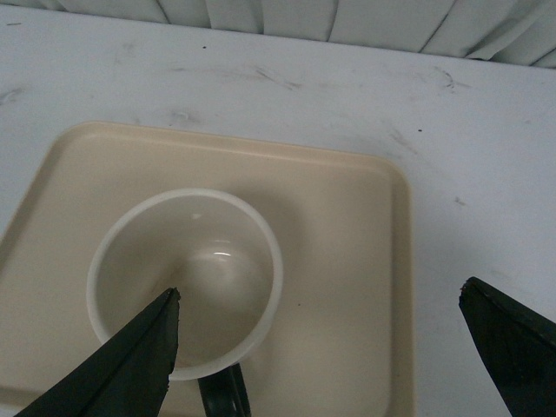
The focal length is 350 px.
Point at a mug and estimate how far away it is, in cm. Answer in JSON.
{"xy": [201, 262], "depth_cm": 25.6}
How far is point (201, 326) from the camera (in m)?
0.234
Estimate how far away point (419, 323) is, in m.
0.245
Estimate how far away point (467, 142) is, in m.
0.318
